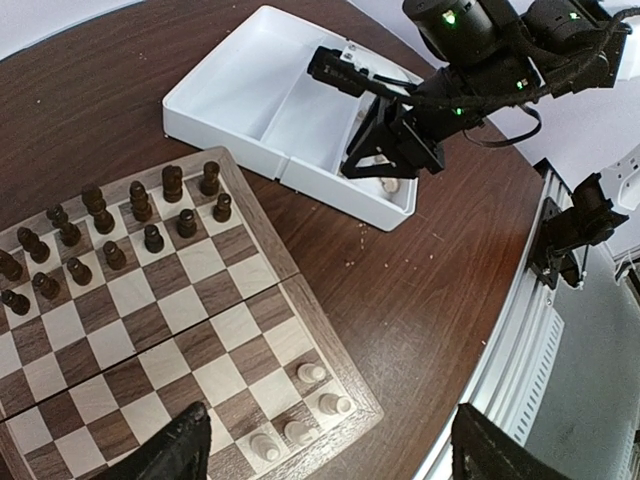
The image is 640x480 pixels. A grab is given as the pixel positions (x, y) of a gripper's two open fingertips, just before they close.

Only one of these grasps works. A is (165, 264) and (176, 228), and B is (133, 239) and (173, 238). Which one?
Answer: B

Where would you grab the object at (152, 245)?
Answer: [[148, 261], [159, 224]]

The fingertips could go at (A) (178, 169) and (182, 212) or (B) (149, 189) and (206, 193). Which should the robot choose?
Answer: A

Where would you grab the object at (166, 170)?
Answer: [[155, 185], [192, 188]]

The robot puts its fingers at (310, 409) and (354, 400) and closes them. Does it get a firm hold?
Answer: Yes

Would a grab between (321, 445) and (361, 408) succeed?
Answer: No

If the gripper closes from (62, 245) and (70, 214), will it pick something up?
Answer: Yes

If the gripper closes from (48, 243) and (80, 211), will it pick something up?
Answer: Yes

